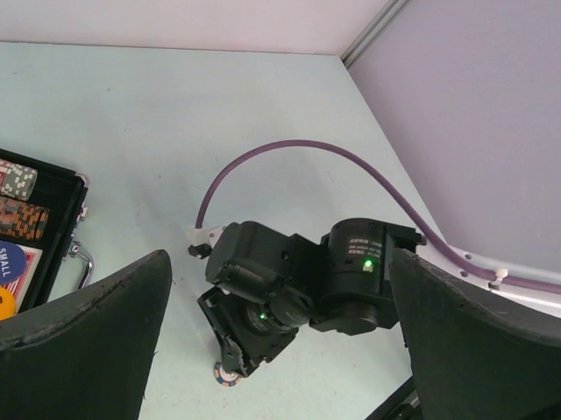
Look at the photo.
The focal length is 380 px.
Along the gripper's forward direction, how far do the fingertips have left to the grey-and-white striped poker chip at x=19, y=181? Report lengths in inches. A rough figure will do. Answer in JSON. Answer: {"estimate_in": 8}
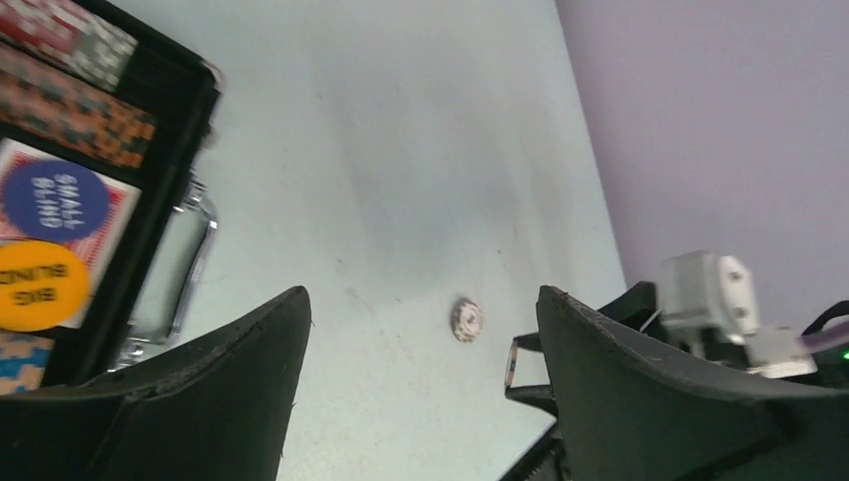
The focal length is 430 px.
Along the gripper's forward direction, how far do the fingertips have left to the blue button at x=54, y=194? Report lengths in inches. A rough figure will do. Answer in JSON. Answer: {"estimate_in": 4}
